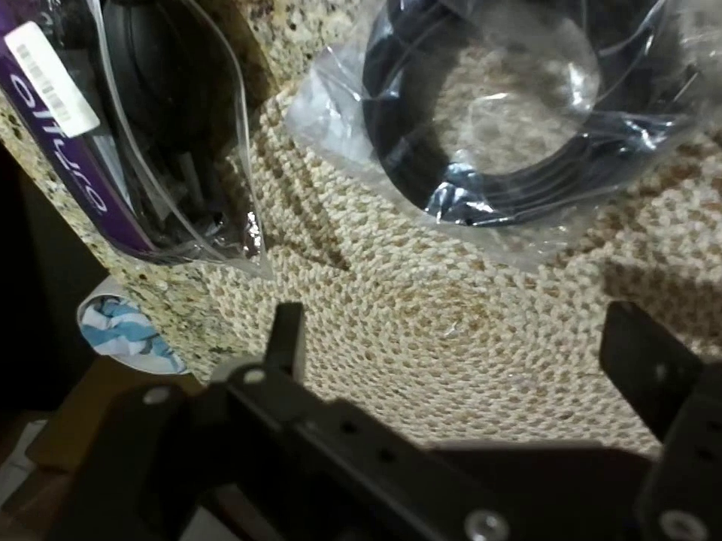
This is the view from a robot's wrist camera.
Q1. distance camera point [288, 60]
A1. 11.5 inches

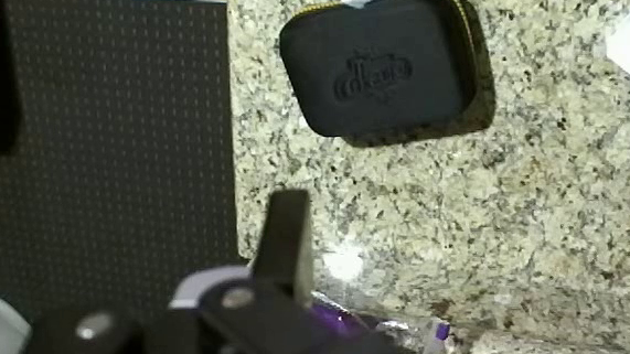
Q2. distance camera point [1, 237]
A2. 80.6 inches

